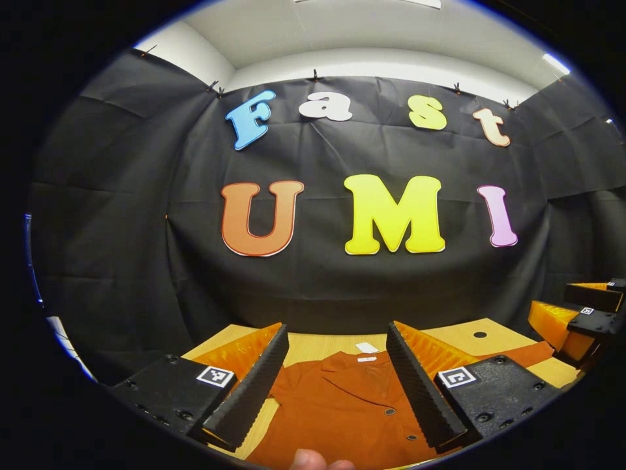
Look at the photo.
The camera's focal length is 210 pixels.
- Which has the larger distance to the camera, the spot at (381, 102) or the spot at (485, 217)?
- the spot at (381, 102)
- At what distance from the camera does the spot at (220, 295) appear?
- roughly 73.5 cm
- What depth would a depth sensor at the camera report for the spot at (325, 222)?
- roughly 67.7 cm
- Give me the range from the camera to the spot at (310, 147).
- roughly 71.1 cm
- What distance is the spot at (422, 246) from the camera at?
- roughly 62.0 cm
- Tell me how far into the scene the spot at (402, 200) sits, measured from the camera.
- roughly 64.0 cm
